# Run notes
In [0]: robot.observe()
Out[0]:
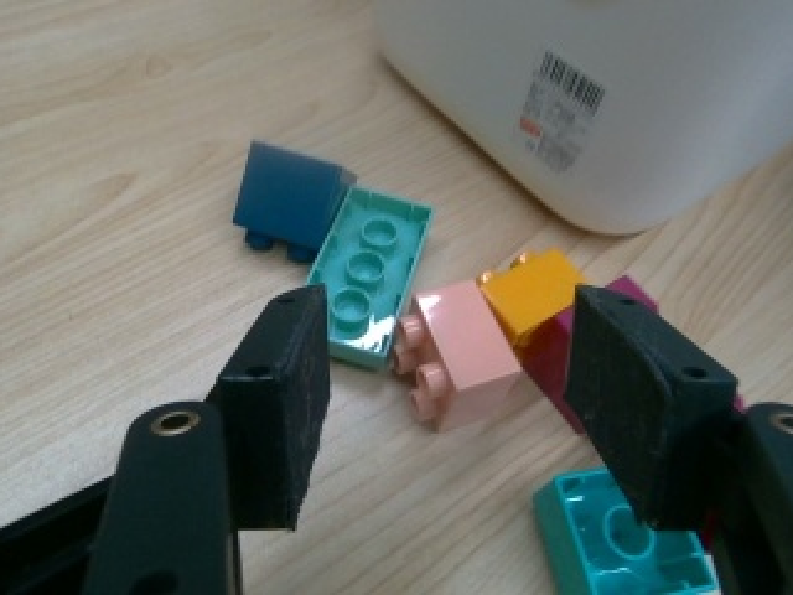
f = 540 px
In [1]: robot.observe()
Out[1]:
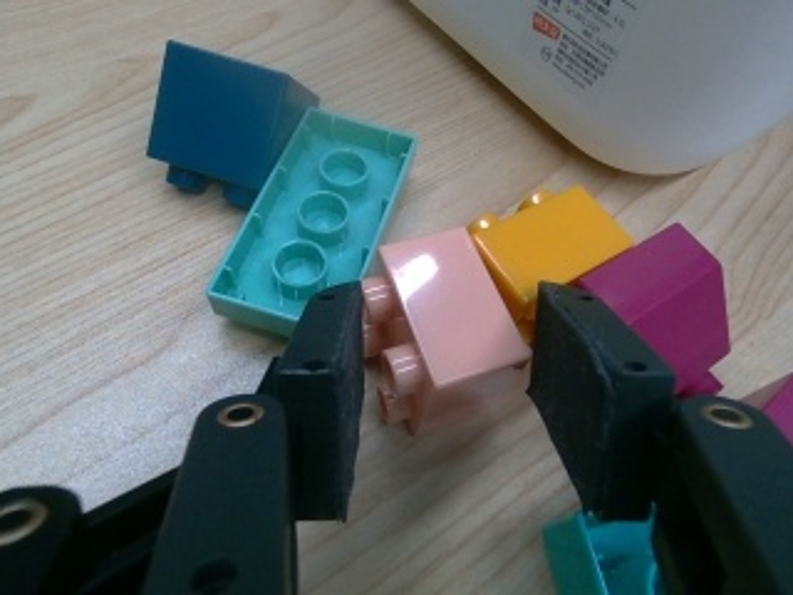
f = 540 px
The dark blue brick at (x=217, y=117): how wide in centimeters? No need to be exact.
Approximately 3cm.
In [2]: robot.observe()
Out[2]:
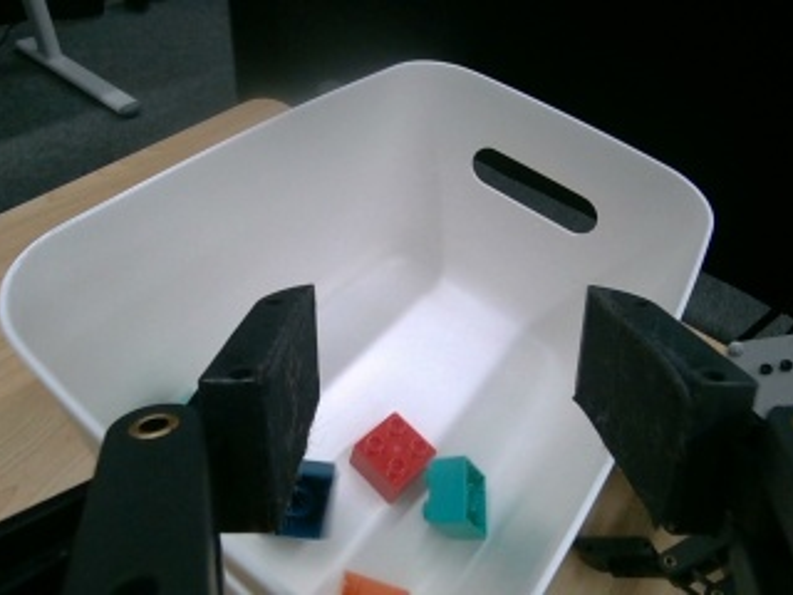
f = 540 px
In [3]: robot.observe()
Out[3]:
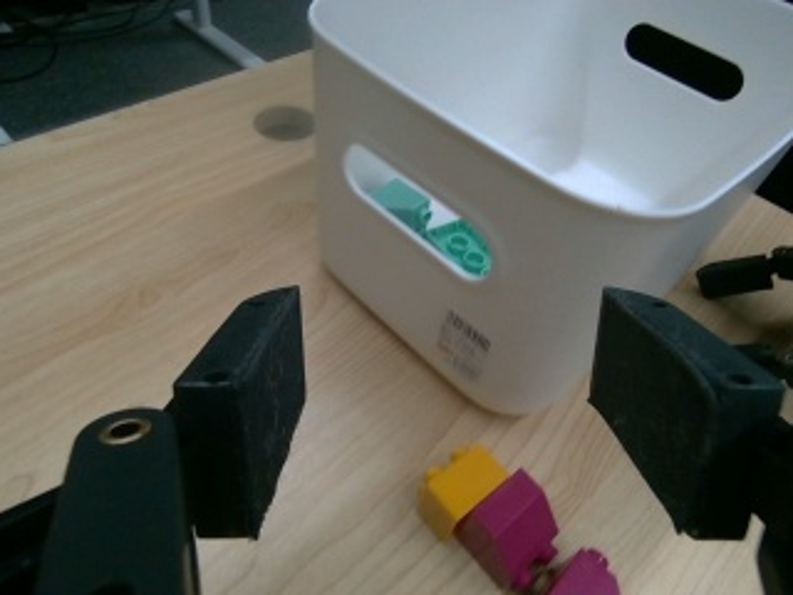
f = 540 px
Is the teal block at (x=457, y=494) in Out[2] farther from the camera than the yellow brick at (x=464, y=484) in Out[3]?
Yes.
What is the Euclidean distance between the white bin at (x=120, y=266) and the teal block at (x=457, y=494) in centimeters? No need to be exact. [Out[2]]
Approximately 18cm.
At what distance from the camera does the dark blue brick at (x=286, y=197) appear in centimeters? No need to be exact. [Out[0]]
Approximately 18cm.
